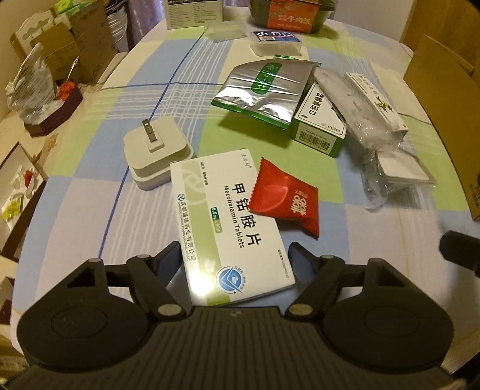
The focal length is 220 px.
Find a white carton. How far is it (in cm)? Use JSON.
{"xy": [234, 252], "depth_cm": 14.9}
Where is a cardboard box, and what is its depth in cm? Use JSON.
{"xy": [317, 125], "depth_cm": 20.8}
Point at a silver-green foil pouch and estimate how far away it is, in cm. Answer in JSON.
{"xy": [265, 90], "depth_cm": 21.7}
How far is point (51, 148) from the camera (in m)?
0.590
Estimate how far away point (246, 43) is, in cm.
35.9
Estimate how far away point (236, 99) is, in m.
0.216
